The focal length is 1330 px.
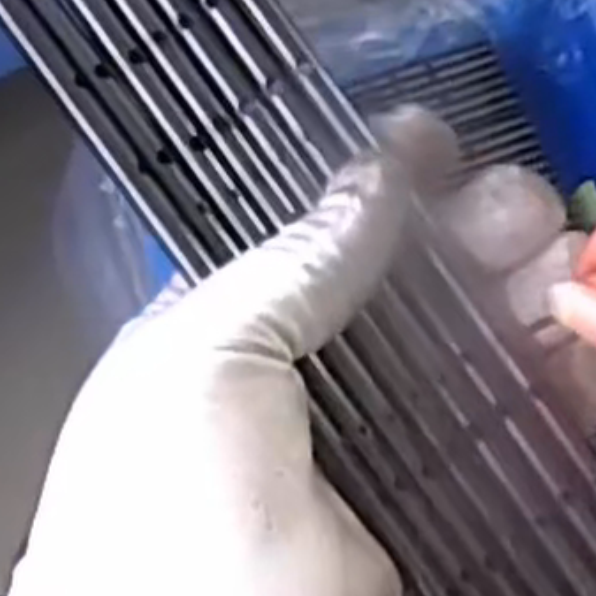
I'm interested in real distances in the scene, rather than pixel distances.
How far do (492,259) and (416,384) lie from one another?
32mm

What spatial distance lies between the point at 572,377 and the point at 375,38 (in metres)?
0.496

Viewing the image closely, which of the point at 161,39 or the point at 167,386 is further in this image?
the point at 161,39

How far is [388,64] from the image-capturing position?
77.6 centimetres

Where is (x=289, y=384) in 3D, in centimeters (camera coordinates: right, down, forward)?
(-0.2, 1.7, 25.9)

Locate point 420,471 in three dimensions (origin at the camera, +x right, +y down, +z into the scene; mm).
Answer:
(27, 38, 294)

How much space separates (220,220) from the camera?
0.968 feet

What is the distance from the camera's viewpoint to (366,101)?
80.5 centimetres

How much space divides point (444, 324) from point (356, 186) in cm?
3.9

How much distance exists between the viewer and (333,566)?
25.8cm

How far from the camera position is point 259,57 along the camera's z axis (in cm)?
29.9

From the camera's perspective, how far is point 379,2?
765 mm

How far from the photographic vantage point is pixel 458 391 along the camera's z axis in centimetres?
29.6

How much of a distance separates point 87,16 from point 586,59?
560 mm

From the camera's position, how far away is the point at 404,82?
2.662 feet

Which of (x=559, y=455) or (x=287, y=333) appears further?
(x=559, y=455)

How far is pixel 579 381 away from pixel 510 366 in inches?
0.68

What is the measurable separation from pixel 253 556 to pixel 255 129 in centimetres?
10.1

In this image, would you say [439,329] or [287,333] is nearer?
[287,333]

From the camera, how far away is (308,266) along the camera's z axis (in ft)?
0.873

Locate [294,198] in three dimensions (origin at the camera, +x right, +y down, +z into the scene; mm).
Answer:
(-1, -22, 298)
